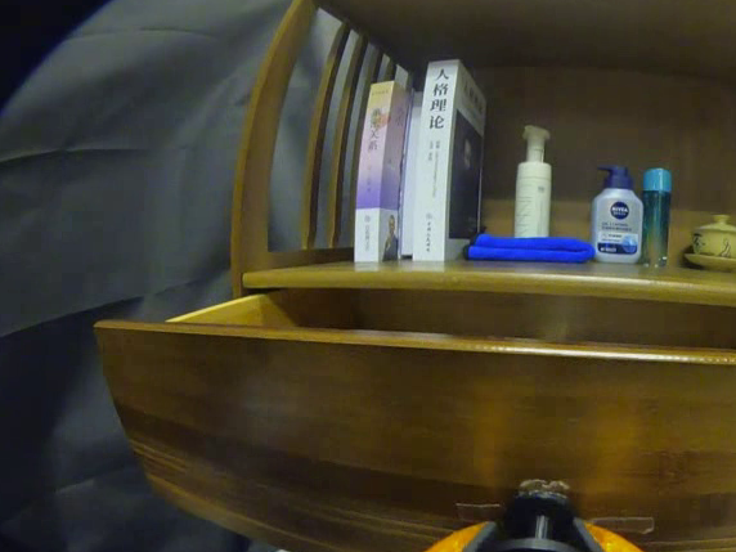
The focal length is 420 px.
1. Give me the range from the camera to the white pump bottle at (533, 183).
48.0 cm
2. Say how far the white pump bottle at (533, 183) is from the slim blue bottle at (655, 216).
15.7 cm
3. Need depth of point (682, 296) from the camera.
20.2 cm
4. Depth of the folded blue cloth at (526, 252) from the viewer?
42.5 cm
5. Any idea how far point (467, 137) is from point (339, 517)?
47.1 cm
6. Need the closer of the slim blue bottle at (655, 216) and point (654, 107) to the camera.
the slim blue bottle at (655, 216)
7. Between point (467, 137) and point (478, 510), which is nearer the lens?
point (478, 510)
